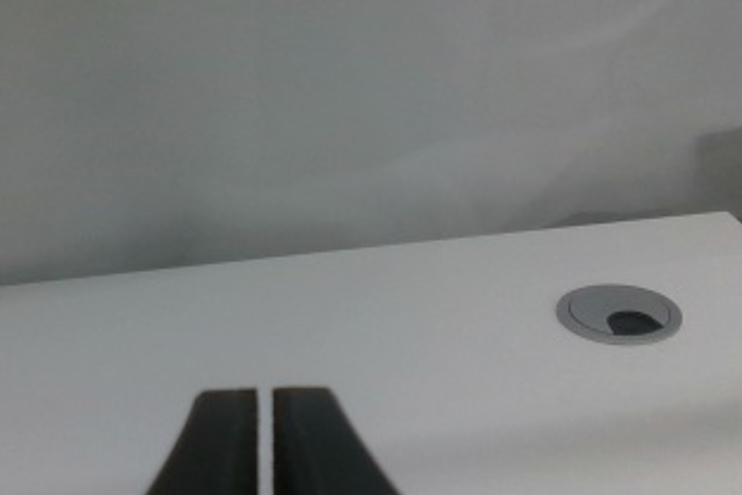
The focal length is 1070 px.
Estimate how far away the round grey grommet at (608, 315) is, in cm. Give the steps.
Physical span ≈ 6.0 cm
Edge pixels: (557, 315), (681, 315)
Span in the image = 681 - 557 = 124 px
Depth = focal length × physical span / span in the image = 1070 × 6.0 / 124 = 51.8 cm
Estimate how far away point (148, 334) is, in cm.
54.0
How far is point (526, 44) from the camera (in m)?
0.62
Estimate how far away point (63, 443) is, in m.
0.46
